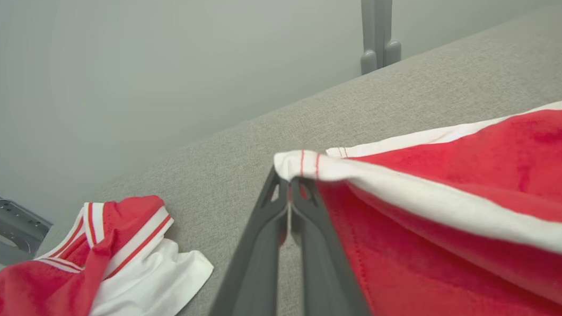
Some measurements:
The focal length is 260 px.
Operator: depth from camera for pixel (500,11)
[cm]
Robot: 63.4 cm.
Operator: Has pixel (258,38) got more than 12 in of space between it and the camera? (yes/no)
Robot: Yes.
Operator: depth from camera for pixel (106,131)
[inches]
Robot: Looks like 23.0 in.
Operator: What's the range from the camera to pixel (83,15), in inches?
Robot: Estimated at 17.0 in.
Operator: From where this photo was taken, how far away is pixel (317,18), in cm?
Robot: 53.9 cm or so.
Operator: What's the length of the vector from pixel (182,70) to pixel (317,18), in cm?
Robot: Close to 30.6 cm.
